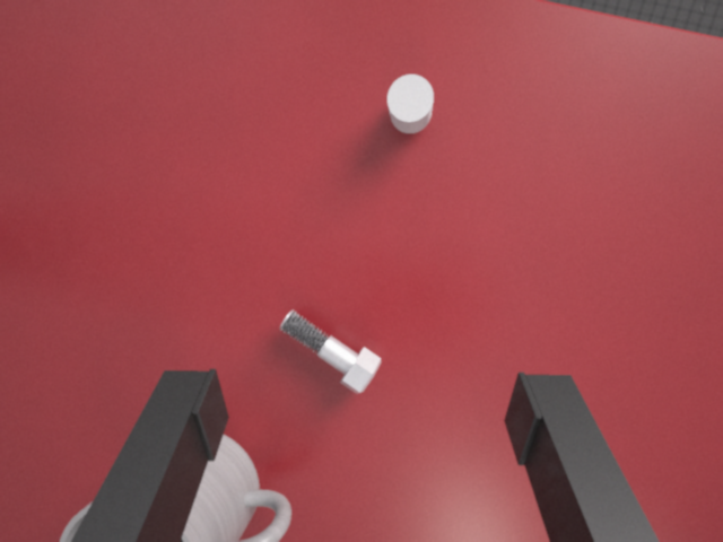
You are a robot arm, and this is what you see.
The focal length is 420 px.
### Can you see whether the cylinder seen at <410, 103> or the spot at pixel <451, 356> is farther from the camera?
I think the spot at pixel <451, 356>.

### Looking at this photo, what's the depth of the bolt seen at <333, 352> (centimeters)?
The depth is 26.6 cm.

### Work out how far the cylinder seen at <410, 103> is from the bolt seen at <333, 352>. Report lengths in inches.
Roughly 6.1 in.

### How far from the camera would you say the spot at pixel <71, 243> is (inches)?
About 12.0 in.

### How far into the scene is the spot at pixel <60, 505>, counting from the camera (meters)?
0.326 m.

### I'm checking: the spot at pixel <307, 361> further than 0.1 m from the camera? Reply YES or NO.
YES

